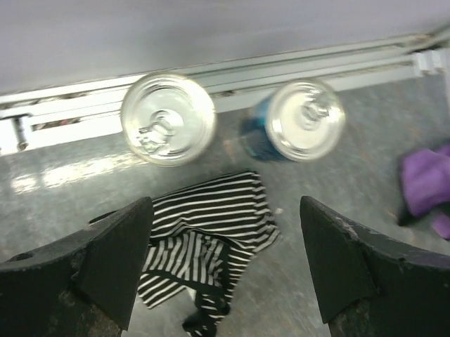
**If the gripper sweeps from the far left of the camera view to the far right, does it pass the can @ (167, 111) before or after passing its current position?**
Before

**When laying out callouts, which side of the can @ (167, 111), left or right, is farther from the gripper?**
Left

